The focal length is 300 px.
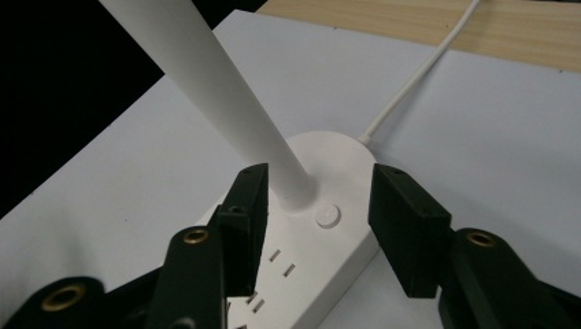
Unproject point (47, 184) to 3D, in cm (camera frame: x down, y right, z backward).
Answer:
(2.6, -31.4, -38.2)

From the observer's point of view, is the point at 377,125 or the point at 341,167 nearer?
the point at 341,167

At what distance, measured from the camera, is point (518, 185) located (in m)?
0.17

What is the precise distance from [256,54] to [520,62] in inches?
10.03

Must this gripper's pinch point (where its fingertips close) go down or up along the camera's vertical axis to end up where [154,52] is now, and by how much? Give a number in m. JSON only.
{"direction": "up", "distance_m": 0.043}

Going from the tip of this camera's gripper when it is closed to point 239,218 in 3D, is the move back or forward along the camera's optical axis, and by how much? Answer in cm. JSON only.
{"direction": "back", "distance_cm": 4.2}

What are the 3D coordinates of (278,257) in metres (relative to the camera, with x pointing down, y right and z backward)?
(0.052, -0.006, -0.166)

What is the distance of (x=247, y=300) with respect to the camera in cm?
16.0

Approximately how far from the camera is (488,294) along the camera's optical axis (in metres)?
0.05

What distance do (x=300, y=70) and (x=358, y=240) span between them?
20.1 cm

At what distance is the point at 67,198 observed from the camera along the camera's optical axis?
0.35 m

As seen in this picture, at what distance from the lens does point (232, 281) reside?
74 mm

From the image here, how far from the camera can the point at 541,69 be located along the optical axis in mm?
197

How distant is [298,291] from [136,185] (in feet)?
0.75

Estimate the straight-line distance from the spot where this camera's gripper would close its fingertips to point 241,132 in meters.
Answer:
0.04

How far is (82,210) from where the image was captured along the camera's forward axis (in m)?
0.32

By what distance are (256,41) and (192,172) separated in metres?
0.19

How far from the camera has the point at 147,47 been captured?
0.10m

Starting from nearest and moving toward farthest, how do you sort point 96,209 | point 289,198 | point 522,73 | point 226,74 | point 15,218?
point 226,74 < point 289,198 < point 522,73 < point 96,209 < point 15,218

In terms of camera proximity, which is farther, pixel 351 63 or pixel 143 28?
pixel 351 63

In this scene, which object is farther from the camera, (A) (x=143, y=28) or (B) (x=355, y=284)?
(B) (x=355, y=284)

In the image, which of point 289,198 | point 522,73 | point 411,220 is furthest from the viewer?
point 522,73

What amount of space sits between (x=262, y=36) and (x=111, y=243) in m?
0.28

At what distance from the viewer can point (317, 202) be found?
0.575 ft

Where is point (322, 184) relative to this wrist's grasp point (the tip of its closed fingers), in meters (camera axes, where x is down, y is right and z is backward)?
(0.006, 0.011, -0.069)

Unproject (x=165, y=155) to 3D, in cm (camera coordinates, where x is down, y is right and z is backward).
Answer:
(-0.9, -13.3, -31.7)

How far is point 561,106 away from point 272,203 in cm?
18.6
